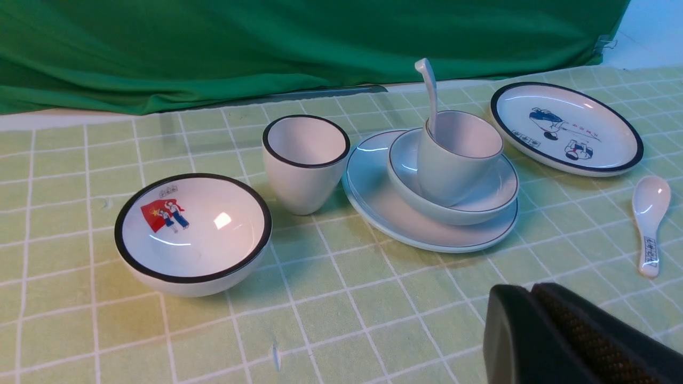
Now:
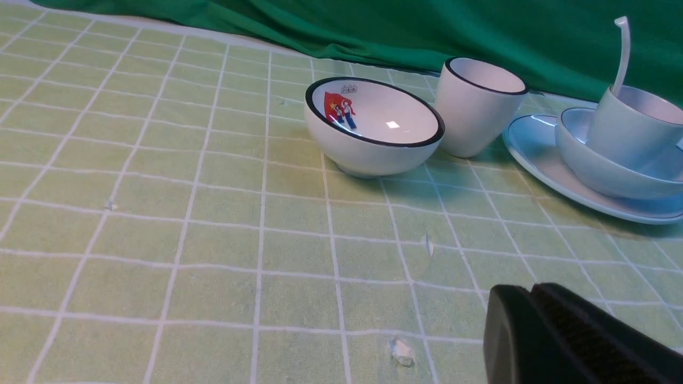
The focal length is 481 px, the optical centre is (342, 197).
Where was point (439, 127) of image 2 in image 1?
[267, 224]
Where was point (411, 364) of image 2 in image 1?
out of view
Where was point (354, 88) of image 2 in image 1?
[174, 188]
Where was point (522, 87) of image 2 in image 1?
[343, 146]
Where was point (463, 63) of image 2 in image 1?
[284, 129]
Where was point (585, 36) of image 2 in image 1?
[412, 25]
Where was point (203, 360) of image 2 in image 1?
out of view
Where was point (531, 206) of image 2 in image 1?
[375, 257]
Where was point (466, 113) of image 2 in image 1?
[294, 187]
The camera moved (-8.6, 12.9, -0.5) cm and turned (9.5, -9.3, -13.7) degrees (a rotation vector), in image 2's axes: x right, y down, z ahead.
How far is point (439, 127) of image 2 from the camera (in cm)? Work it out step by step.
Match in image 1: (267, 224)
Lens distortion: small
Corrected for the turn = (267, 224) rotated by (-9.5, 9.3, 13.7) degrees = (331, 294)
Parallax in y = 294 - 127 = 167 px
Pixels from centre = 294 - 197 = 97 px
Depth = (focal length * move down - pixels from centre * move ahead) / parallax = (481 * 12.9 - 97 * (-0.5)) / 167 = (6204.9 - (-48.5)) / 167 = 6253.4 / 167 = 37.4 cm
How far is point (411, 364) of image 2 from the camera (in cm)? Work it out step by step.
Match in image 1: out of view, so can't triangulate
Estimated depth ≈ 25.5 cm
